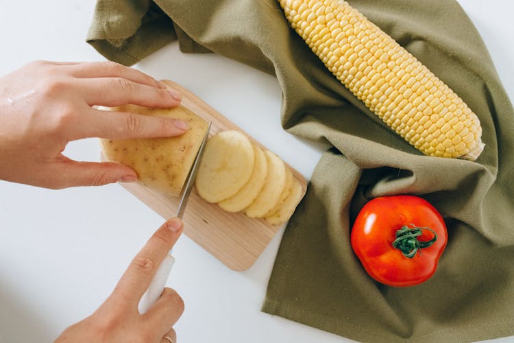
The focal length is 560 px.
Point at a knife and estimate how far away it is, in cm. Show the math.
Pixel: (168, 258)
Edge pixels: (142, 313), (211, 122)
Apparent size = √((211 - 142)² + (313 - 122)²) = 203 px
Physical size ≈ 15.2 cm
Distance = focal length × physical size / apparent size = 560 × 15.2 / 203 = 41.9 cm
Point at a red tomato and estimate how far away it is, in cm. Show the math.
Pixel: (399, 239)
Edge pixels: (353, 223), (441, 254)
Apparent size = √((441 - 353)² + (254 - 223)²) = 93 px
Physical size ≈ 7.7 cm
Distance = focal length × physical size / apparent size = 560 × 7.7 / 93 = 46.4 cm
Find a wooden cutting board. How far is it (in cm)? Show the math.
Pixel: (208, 217)
Edge pixels: (164, 81), (241, 269)
Apparent size = √((241 - 164)² + (269 - 81)²) = 203 px
Physical size ≈ 18.6 cm
Distance = focal length × physical size / apparent size = 560 × 18.6 / 203 = 51.3 cm
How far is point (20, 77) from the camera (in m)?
0.411
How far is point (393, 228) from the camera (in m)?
0.461
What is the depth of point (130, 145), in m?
0.444
